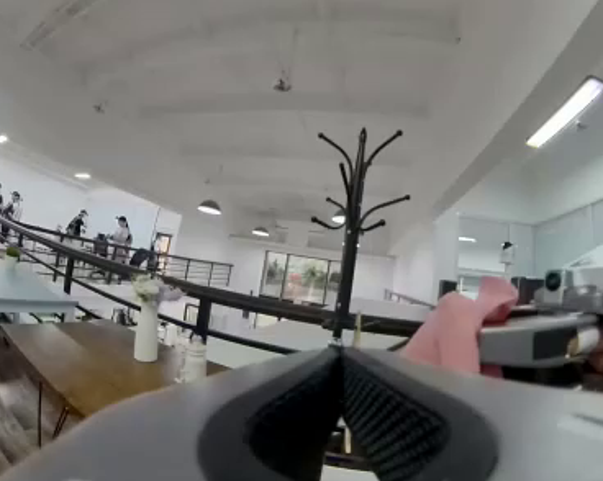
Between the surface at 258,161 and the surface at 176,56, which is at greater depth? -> the surface at 258,161
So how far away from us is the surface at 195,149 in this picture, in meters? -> approximately 5.00 m
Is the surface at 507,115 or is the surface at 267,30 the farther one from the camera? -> the surface at 267,30
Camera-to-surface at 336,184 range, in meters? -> approximately 5.09 m
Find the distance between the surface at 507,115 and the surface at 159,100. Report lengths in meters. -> approximately 4.65 m
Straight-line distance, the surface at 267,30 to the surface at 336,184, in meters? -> approximately 3.33 m
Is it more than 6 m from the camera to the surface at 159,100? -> no
